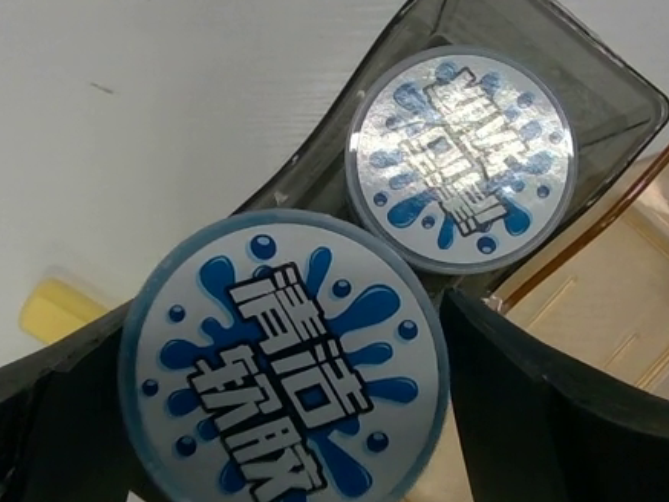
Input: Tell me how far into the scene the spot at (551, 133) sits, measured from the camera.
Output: approximately 0.16 m
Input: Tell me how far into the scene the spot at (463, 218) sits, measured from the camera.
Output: approximately 0.16 m
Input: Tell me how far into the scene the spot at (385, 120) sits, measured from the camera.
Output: approximately 0.16 m
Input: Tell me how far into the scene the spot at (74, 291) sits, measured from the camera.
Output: approximately 0.23 m
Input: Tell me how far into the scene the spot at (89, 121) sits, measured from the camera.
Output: approximately 0.24 m
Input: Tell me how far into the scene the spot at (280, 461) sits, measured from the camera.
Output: approximately 0.11 m
